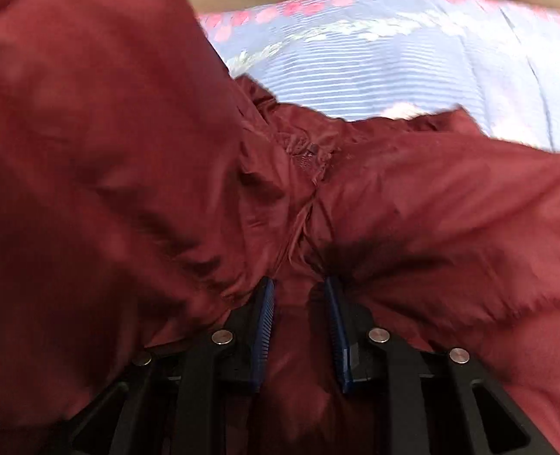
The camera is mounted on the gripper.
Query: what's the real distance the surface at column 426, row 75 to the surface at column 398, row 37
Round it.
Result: Straight line: 6 cm.
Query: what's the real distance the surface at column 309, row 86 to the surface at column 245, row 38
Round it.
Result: Straight line: 20 cm.
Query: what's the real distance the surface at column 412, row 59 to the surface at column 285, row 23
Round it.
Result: Straight line: 21 cm.
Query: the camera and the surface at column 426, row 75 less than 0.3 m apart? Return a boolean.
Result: True
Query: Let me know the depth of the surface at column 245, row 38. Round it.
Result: The surface at column 245, row 38 sits about 32 cm away.
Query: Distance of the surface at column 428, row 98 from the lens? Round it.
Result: The camera is 16 cm from the surface at column 428, row 98.
